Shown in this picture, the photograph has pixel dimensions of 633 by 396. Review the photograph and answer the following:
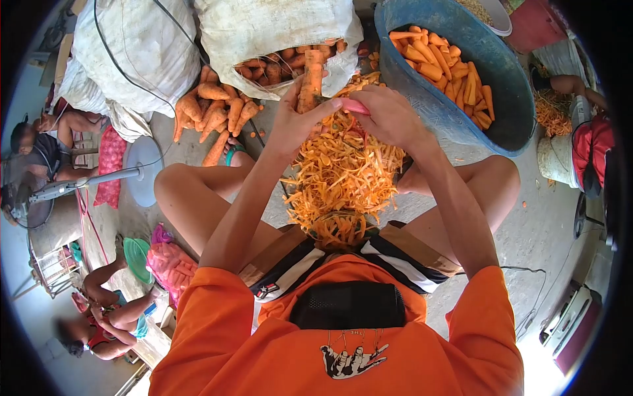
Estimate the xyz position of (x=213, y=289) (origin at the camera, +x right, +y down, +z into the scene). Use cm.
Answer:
(-14.7, 13.9, 26.8)

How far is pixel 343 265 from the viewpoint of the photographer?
0.37 meters

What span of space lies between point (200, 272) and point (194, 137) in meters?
0.79

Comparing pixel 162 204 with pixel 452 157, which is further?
pixel 452 157

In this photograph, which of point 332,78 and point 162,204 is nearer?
point 162,204

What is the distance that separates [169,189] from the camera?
12.27 inches

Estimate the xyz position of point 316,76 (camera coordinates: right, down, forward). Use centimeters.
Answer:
(1.1, -18.6, 27.1)

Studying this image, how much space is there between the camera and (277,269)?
38.9 centimetres

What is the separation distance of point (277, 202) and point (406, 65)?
2.222 ft

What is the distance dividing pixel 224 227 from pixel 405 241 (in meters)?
0.35

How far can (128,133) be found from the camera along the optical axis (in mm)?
770

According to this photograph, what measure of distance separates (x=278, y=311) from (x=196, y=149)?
812 mm

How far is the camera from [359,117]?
0.31 metres

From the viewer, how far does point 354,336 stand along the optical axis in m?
0.22

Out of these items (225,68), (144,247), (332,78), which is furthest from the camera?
(144,247)

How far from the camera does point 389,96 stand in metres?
0.27

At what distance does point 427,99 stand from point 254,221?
2.041 ft

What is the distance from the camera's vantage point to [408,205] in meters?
0.76

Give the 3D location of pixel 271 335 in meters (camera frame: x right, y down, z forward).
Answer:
(-0.052, 0.188, 0.231)

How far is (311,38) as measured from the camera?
47.8 cm

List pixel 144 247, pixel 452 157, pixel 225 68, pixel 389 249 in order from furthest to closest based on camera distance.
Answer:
pixel 144 247 > pixel 452 157 > pixel 225 68 > pixel 389 249

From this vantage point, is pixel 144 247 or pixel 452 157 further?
pixel 144 247

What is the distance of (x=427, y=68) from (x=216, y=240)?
860mm
